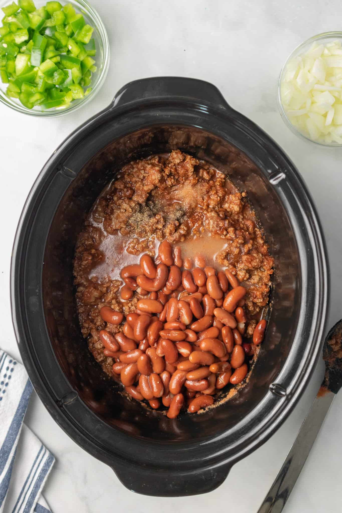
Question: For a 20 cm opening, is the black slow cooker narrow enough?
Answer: No

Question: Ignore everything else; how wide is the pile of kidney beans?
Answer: 17.0 cm

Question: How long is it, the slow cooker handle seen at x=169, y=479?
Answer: 9.4 cm

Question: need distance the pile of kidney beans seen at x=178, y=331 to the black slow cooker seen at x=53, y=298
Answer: 12.8 cm

